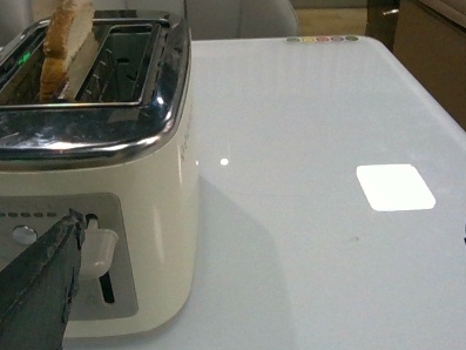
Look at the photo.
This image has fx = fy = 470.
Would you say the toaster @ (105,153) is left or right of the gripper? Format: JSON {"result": "left"}
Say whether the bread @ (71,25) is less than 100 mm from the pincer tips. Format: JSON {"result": false}
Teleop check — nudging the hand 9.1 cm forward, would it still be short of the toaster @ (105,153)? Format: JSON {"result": true}
